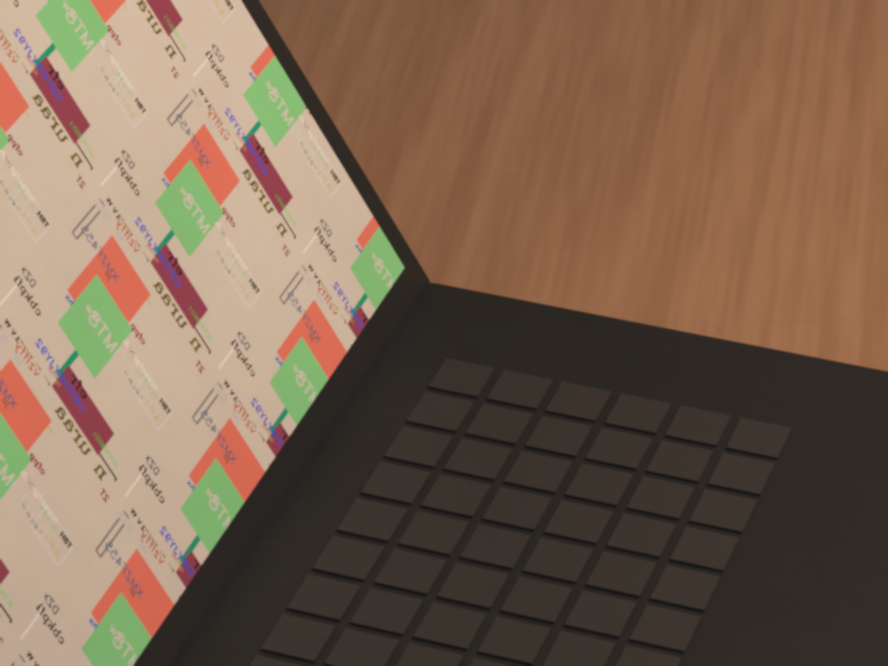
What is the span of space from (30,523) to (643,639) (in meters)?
0.17

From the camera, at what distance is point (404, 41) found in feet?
4.10

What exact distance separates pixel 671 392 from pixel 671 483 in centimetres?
4.8

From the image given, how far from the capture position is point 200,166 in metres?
1.01

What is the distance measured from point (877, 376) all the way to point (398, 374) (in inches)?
5.81

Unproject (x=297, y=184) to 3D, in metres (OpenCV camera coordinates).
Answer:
(-0.045, -0.046, 1.053)

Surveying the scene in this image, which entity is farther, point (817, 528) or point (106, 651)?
point (817, 528)

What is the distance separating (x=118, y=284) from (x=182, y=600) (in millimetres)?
92

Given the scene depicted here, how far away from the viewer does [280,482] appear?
3.299ft

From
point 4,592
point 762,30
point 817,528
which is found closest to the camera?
point 4,592

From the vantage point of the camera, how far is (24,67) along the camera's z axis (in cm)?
95.9

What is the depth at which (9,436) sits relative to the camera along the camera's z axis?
0.91 metres

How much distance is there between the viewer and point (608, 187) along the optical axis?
45.90 inches

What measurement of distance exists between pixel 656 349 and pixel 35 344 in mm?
223

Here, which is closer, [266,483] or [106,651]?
[106,651]

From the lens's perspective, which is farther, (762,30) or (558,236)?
(762,30)

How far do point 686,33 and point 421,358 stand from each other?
245mm

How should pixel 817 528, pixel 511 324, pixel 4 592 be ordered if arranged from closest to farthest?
pixel 4 592 < pixel 817 528 < pixel 511 324

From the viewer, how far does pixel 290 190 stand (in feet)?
3.44

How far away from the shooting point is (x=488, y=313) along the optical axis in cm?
108.2

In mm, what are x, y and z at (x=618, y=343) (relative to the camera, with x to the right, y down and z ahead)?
(55, 3, 1067)

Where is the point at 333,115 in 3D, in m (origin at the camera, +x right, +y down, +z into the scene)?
(-0.039, -0.077, 1.207)

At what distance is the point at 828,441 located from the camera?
1024mm
